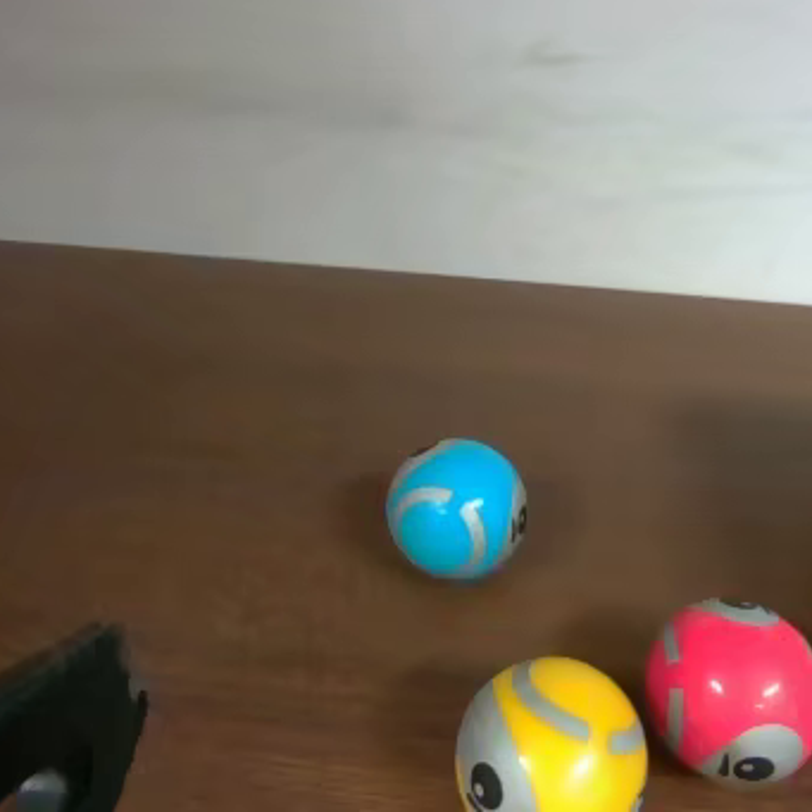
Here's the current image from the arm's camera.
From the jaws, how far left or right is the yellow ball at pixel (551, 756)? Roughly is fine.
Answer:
Approximately 1 cm right.
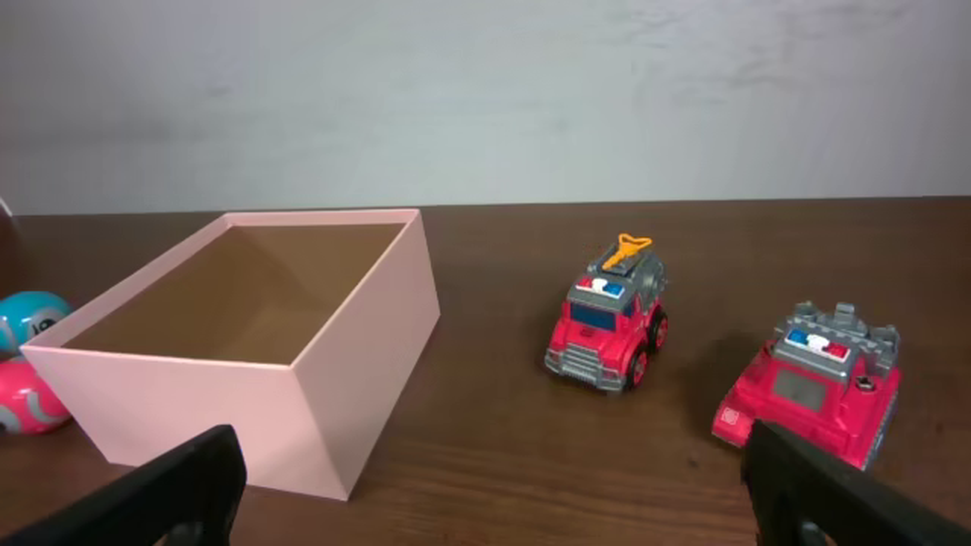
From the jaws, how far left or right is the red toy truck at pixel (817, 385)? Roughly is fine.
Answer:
Approximately 16 cm right.
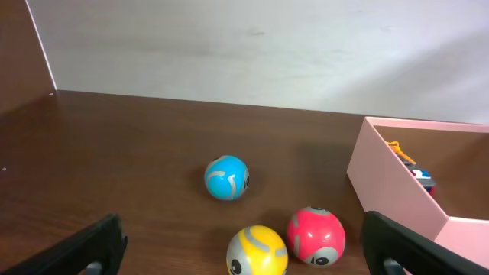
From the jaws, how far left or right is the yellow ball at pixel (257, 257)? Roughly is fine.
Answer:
Approximately 1 cm right.
